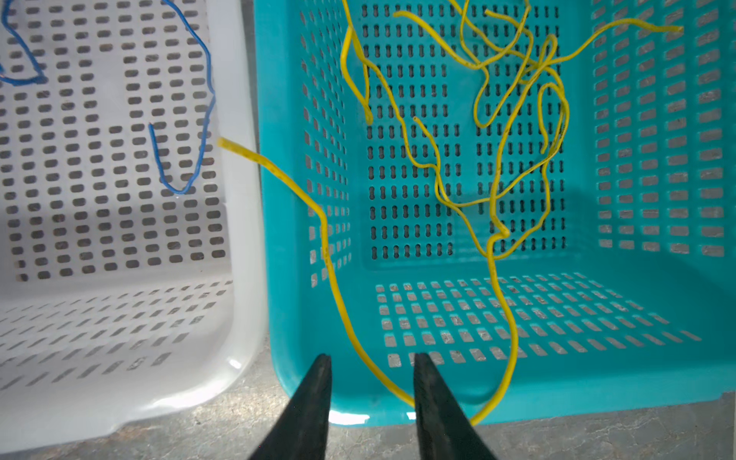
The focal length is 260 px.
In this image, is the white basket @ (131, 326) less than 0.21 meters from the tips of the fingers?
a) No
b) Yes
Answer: b
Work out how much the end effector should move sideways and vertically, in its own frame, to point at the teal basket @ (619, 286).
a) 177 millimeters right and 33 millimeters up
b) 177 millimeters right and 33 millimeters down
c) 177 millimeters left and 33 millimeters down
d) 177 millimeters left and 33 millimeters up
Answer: b
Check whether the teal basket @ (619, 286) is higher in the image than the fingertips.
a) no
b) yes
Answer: b
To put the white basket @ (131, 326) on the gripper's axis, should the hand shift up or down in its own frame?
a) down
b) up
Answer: a
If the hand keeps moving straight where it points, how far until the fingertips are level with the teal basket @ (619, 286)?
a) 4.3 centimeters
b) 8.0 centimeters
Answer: b
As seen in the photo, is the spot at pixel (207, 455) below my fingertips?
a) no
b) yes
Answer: b
